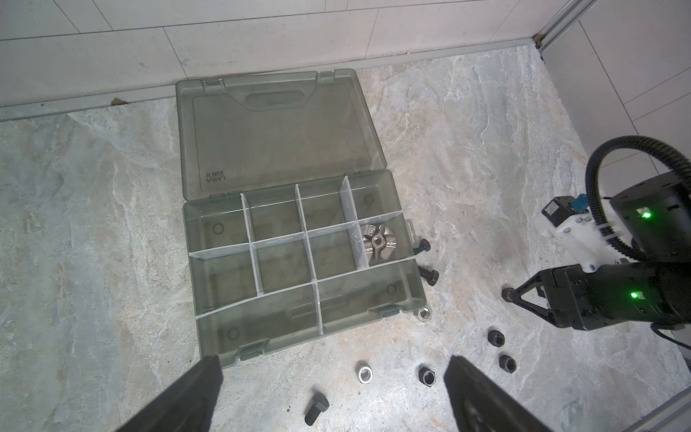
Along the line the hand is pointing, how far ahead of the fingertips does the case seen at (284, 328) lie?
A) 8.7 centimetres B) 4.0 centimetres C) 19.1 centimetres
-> C
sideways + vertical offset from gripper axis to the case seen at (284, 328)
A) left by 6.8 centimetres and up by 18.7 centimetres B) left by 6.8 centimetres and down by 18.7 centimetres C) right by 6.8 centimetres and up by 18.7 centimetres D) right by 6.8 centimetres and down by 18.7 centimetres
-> B
